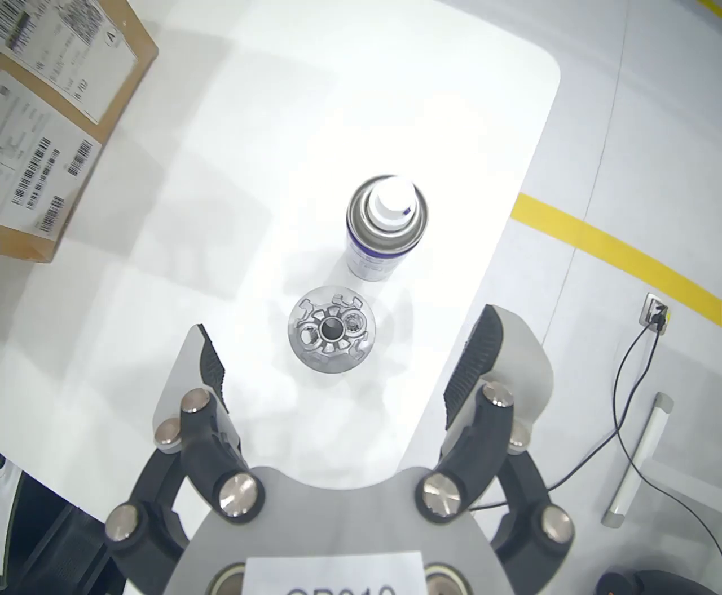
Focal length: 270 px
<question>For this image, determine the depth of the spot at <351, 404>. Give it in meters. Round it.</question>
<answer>0.24 m.</answer>
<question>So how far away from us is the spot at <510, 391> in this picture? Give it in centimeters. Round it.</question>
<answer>8 cm.</answer>
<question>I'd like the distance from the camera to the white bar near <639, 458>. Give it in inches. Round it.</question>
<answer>31 in.</answer>
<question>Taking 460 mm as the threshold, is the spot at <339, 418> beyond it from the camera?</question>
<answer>No.</answer>
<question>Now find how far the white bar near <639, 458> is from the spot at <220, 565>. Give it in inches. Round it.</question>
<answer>50 in.</answer>
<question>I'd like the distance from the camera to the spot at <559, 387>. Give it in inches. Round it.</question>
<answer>32 in.</answer>
